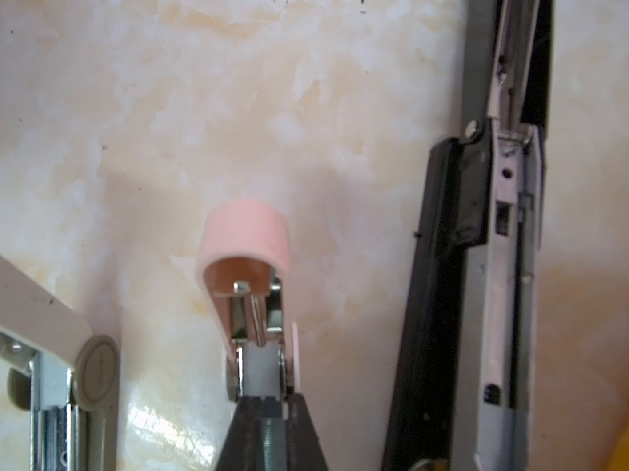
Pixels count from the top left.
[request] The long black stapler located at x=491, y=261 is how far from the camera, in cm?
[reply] approximately 10.9 cm
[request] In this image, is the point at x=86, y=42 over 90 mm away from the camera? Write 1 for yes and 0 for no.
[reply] 1
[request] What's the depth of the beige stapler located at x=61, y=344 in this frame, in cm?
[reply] approximately 8.7 cm
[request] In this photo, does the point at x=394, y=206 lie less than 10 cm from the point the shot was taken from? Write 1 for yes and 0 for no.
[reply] 0
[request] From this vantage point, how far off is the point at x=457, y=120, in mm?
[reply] approximately 150 mm
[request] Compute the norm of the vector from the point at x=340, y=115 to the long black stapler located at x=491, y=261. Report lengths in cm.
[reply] approximately 8.5 cm
